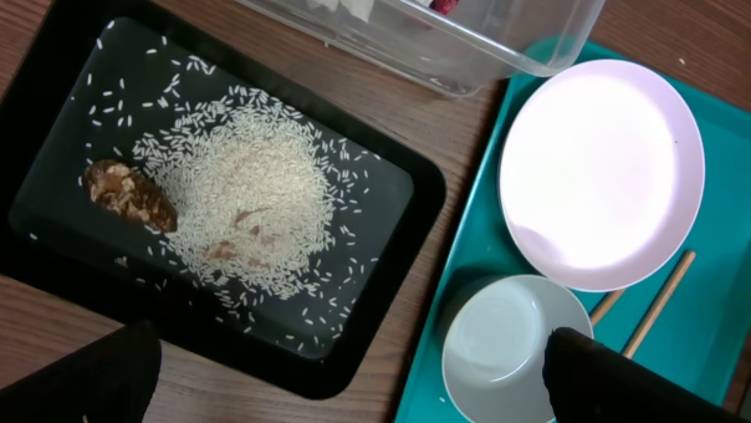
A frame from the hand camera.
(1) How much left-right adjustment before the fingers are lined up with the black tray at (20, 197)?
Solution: left: 22.5 cm
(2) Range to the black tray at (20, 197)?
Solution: roughly 26.9 cm
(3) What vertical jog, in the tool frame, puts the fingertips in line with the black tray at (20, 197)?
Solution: down: 4.4 cm
